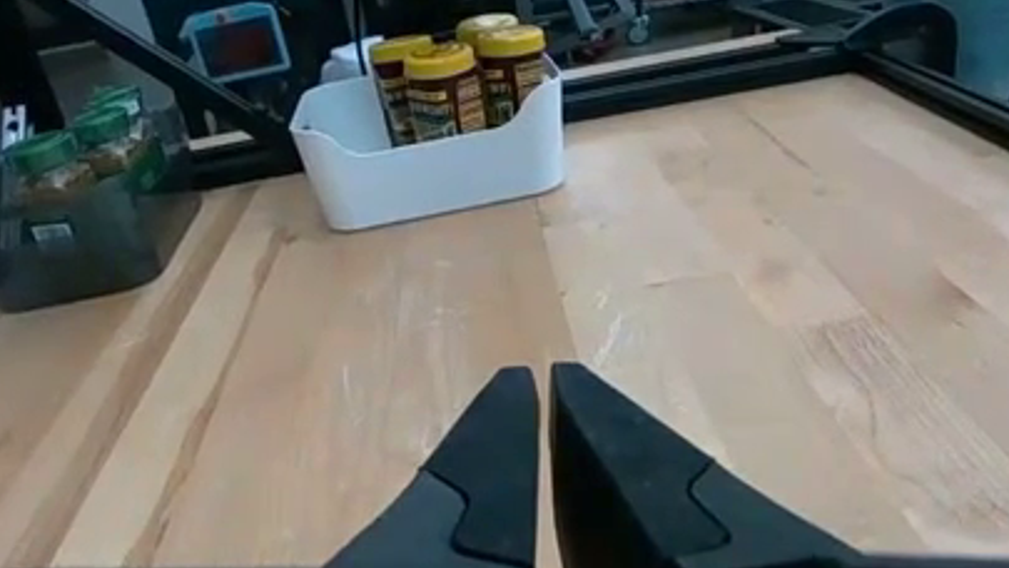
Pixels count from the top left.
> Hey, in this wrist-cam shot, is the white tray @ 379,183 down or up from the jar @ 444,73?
down
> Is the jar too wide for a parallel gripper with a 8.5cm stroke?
no
